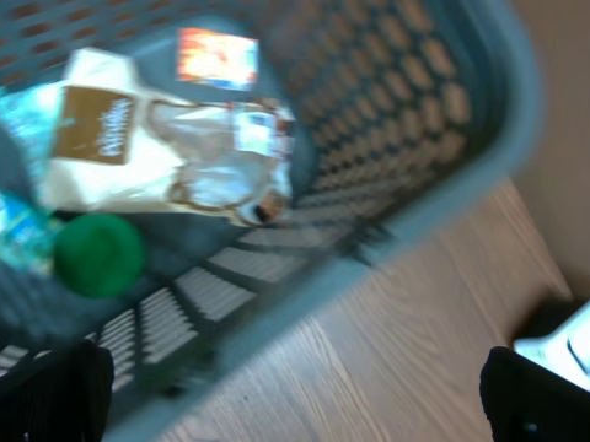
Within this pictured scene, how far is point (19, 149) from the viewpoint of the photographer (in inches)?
14.42

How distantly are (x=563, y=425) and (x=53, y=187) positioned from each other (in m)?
0.38

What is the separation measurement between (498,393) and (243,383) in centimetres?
39.6

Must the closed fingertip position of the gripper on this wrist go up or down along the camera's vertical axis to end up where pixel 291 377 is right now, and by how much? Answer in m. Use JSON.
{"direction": "down", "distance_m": 0.148}

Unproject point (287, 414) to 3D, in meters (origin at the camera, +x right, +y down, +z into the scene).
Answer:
(-0.009, 0.222, 0.455)

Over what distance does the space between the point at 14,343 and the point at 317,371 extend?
12.16 inches

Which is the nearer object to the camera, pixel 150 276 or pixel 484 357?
pixel 150 276

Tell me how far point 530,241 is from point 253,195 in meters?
0.45

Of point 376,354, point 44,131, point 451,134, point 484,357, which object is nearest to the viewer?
point 451,134

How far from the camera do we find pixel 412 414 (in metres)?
0.51

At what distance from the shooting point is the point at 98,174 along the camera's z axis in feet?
1.13

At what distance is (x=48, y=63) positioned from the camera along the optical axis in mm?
345

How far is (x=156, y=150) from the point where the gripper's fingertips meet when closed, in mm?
303

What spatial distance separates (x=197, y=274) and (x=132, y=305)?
0.239ft

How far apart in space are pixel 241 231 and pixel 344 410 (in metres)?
0.25

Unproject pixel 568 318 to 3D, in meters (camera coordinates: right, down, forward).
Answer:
(0.365, 0.131, 0.527)

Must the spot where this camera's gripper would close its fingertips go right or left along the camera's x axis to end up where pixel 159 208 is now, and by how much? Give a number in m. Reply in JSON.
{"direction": "left", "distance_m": 0.125}

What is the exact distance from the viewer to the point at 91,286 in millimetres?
314

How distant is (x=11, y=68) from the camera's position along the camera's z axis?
32.7 cm

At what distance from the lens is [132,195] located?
1.162ft

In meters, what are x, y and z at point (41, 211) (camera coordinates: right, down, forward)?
(-0.223, -0.008, 0.348)

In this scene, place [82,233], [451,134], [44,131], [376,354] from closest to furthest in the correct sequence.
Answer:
[451,134], [82,233], [44,131], [376,354]

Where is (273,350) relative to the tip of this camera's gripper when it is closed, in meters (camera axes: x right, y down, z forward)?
(-0.024, 0.115, 0.362)

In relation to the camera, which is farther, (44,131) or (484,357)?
(484,357)

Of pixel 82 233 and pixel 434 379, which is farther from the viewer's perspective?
pixel 434 379

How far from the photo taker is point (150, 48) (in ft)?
1.32

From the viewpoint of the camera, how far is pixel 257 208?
1.329 ft
